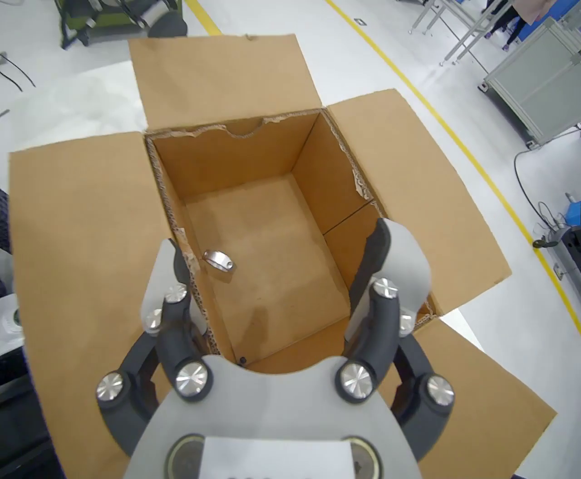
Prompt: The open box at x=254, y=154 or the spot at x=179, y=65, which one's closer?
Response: spot at x=179, y=65

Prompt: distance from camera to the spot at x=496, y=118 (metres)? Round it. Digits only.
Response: 2.11

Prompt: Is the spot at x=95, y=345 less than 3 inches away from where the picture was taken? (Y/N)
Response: N

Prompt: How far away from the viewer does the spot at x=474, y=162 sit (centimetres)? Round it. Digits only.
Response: 173

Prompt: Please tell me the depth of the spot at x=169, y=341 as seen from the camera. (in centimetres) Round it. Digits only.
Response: 7

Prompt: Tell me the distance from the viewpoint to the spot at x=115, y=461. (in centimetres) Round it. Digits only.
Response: 14

